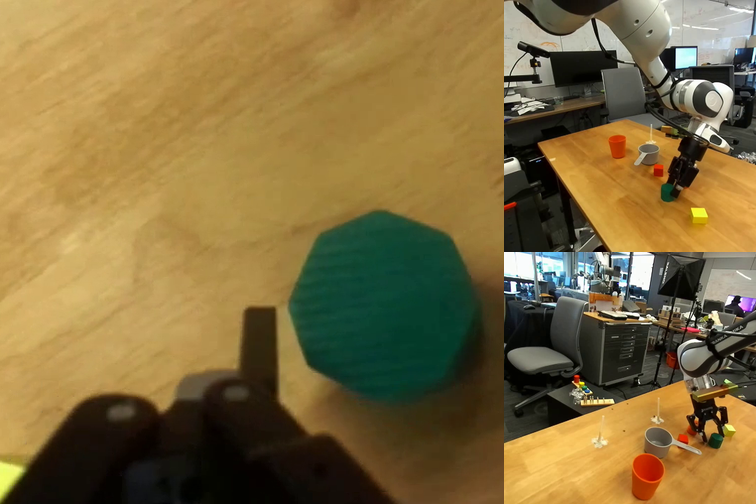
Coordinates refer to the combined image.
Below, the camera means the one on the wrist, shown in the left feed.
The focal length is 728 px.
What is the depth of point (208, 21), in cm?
22.2
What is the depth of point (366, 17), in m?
0.206
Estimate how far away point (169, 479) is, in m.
0.114
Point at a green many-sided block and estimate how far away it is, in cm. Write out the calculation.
Position in the image: (386, 306)
Opposite edges: (353, 391), (424, 224)
Size in the image = sqrt((424 - 353)^2 + (391 - 224)^2) = 181 px
True size ≈ 3.7 cm
Depth = focal length * true size / size in the image = 728 * 3.7 / 181 = 14.9 cm
